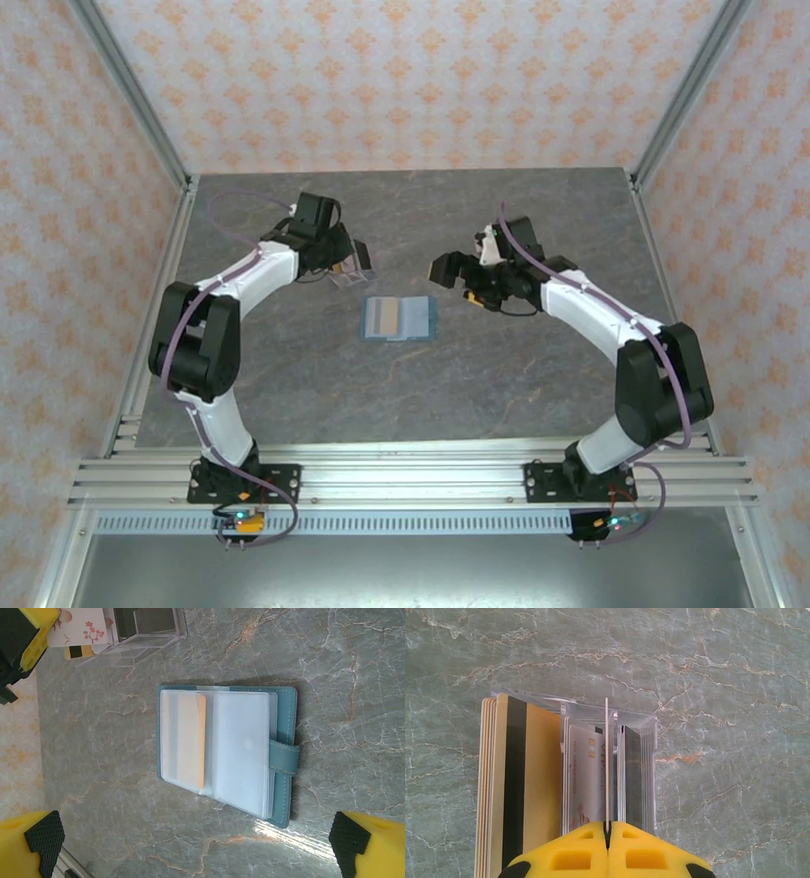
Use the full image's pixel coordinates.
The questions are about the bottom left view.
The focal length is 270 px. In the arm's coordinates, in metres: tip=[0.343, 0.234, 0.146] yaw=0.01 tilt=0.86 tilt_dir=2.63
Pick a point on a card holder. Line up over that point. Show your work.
Card holder: pixel (284, 715)
Spot straight below the gripper: (332, 764)
Error right in the picture ≈ -0.029 m
Error up in the picture ≈ 0.032 m
Picture right, in the arm's axes = (cos(yaw), sin(yaw)) = (cos(0.01), sin(0.01)) = (1.000, 0.010)
Picture up, in the arm's axes = (-sin(yaw), cos(yaw)) = (-0.010, 1.000)
Move = error right × picture right + error up × picture up = -0.029 × (1.000, 0.010) + 0.032 × (-0.010, 1.000) = (-0.029, 0.032) m
Target = tip + move = (0.343, 0.234) + (-0.029, 0.032) = (0.314, 0.266) m
Distance to move = √((-0.029)² + 0.032²) = 0.043 m
Lined up to begin with (within 0.02 m)? 0.043 ≥ 0.02, so no
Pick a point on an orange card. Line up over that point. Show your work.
Orange card: pixel (191, 739)
Spot straight below the gripper: (332, 764)
Error right in the picture ≈ -0.120 m
Error up in the picture ≈ 0.007 m
Picture right, in the arm's axes = (cos(yaw), sin(yaw)) = (cos(0.01), sin(0.01)) = (1.000, 0.010)
Picture up, in the arm's axes = (-sin(yaw), cos(yaw)) = (-0.010, 1.000)
Move = error right × picture right + error up × picture up = -0.120 × (1.000, 0.010) + 0.007 × (-0.010, 1.000) = (-0.120, 0.006) m
Target = tip + move = (0.343, 0.234) + (-0.120, 0.006) = (0.223, 0.240) m
Distance to move = √((-0.120)² + 0.006²) = 0.120 m
Lined up to begin with (within 0.02 m)? 0.120 ≥ 0.02, so no
